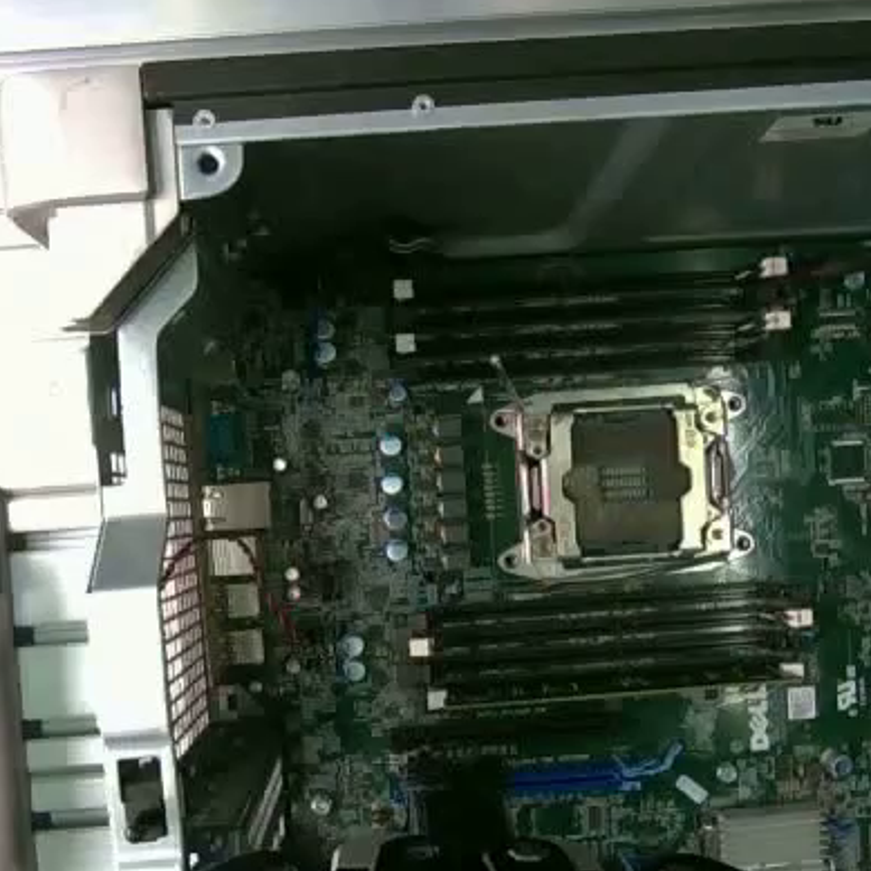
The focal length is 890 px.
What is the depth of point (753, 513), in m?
0.353
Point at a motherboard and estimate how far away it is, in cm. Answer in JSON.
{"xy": [603, 534], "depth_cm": 35.0}
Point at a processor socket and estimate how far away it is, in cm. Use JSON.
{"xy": [623, 466], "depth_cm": 34.9}
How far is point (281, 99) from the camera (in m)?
0.199
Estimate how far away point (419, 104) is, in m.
0.200
